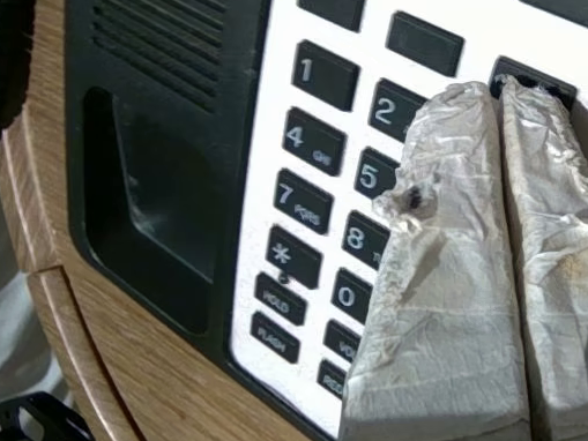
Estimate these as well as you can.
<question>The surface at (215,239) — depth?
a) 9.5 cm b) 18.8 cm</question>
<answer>b)</answer>
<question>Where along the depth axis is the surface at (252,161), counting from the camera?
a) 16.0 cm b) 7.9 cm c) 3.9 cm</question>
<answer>a)</answer>
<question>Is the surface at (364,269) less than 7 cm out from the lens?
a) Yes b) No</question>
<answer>b)</answer>
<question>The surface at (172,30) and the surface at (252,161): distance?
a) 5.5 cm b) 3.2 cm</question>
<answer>b)</answer>
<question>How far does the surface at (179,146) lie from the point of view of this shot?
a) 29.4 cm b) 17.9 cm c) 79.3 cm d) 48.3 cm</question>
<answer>b)</answer>
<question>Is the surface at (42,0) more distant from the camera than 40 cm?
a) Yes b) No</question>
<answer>b)</answer>
